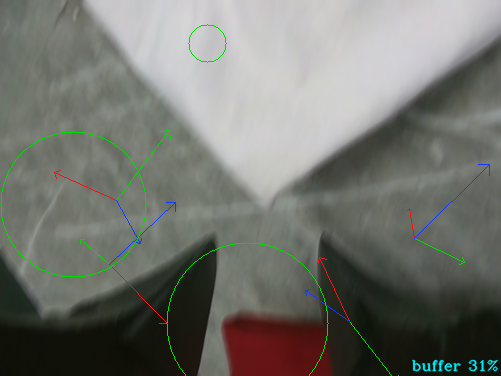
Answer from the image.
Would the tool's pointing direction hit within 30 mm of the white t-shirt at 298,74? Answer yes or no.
no
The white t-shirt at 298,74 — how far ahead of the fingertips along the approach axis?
45 mm more.
